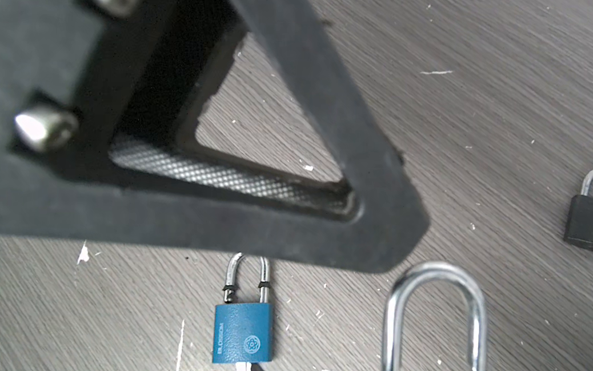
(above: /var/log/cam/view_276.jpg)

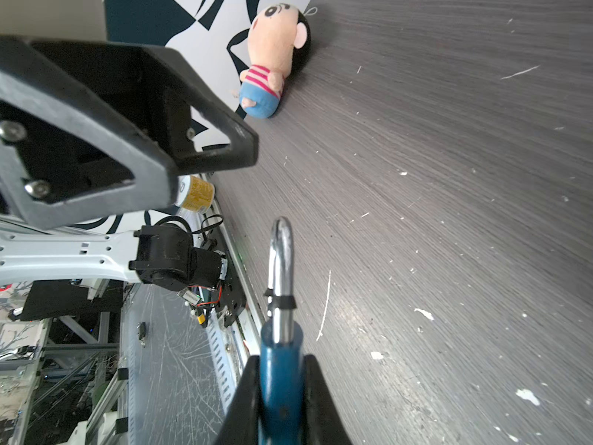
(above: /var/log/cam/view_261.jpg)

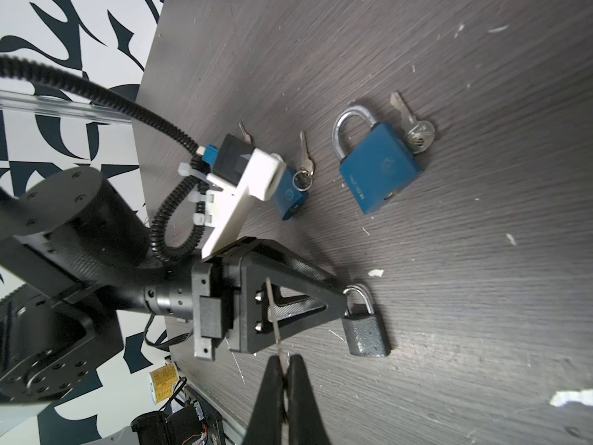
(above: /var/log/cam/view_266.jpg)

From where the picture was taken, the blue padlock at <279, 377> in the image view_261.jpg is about 2.7 inches away.
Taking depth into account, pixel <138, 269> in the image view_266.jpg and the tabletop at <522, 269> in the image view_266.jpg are 9.3 inches apart.
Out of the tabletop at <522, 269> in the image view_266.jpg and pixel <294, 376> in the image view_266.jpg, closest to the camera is pixel <294, 376> in the image view_266.jpg.
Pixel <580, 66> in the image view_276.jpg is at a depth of 10.2 inches.
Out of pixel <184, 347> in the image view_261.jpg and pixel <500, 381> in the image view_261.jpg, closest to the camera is pixel <500, 381> in the image view_261.jpg.
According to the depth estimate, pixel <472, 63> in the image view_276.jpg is 11.0 inches from the camera.
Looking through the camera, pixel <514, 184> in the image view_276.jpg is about 9.5 inches away.
